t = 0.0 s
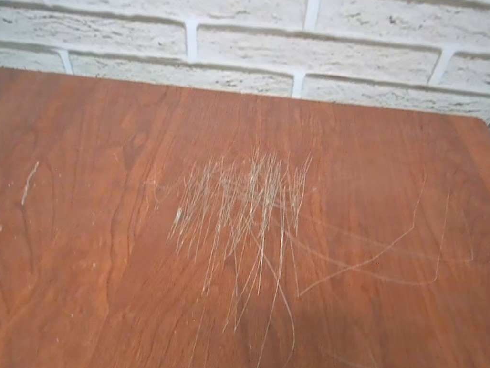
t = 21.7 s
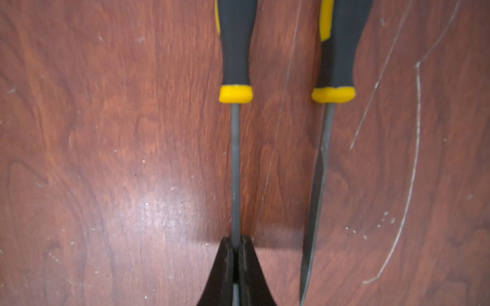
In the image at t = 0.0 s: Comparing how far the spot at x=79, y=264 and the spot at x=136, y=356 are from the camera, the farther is the spot at x=79, y=264.
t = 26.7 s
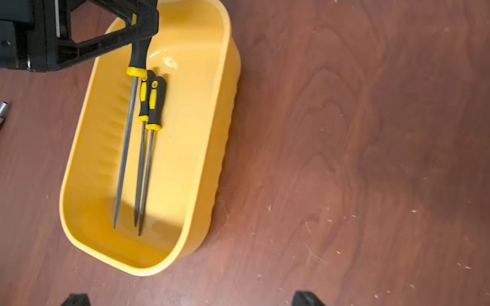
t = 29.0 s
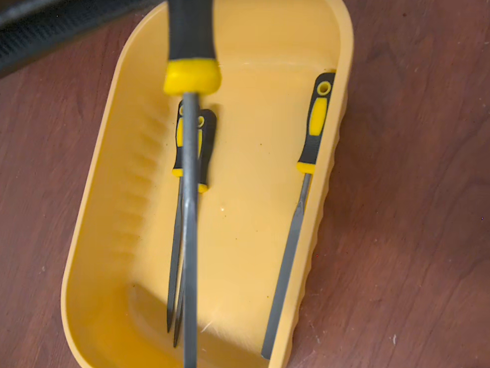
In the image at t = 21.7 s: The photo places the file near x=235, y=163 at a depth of 8.0cm.
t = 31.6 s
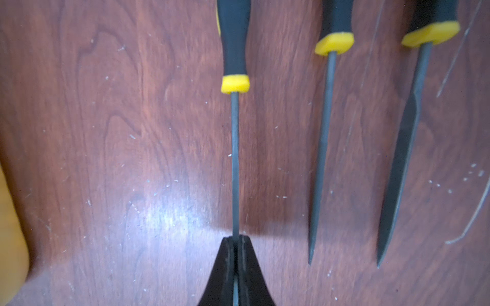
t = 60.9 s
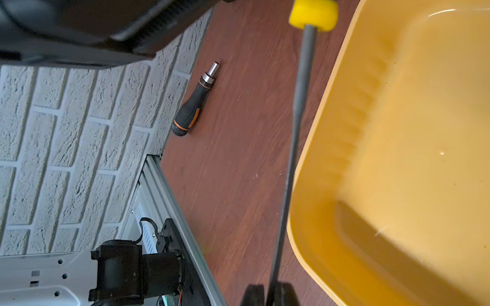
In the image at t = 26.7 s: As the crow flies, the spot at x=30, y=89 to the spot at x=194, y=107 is 35.6cm.
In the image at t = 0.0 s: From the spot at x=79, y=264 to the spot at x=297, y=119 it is 25.9cm.
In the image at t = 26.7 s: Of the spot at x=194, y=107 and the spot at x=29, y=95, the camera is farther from the spot at x=29, y=95.
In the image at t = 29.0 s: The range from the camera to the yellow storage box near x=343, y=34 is 17.5cm.
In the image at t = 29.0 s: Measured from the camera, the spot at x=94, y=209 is 23.4cm away.
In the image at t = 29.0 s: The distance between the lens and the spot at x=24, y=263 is 34.6cm.
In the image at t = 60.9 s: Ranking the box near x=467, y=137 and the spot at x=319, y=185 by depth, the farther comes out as the spot at x=319, y=185.
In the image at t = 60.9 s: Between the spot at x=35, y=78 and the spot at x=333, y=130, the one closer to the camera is the spot at x=333, y=130.
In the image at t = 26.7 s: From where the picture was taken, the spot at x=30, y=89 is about 43.9cm away.
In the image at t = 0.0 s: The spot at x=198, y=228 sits 26.1cm from the camera.
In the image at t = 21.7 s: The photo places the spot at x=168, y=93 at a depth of 8.2cm.
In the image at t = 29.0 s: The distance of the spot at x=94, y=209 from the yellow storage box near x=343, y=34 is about 18.8cm.
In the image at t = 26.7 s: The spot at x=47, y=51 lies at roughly 13.4cm from the camera.
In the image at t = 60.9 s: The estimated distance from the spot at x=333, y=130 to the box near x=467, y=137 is 10.1cm.
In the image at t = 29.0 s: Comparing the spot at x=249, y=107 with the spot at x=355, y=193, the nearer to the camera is the spot at x=355, y=193.
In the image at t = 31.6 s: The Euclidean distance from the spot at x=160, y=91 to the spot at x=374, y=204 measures 13.8cm.
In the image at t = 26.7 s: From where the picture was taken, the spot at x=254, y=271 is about 25.2cm away.
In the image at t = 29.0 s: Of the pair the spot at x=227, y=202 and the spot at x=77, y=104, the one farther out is the spot at x=77, y=104.
